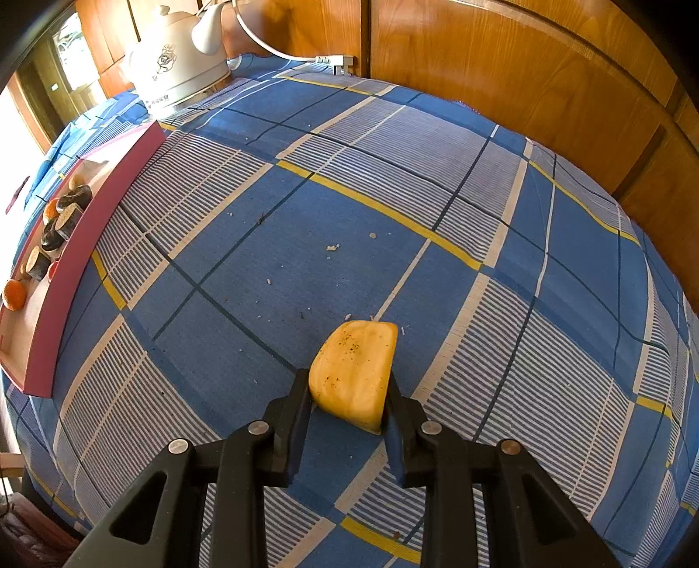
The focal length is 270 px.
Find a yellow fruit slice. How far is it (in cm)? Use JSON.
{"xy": [354, 374], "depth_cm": 9.7}
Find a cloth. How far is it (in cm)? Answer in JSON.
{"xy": [332, 248], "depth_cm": 15.1}
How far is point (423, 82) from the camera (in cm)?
25.0
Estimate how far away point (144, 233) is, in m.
0.159
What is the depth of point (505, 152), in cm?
19.0
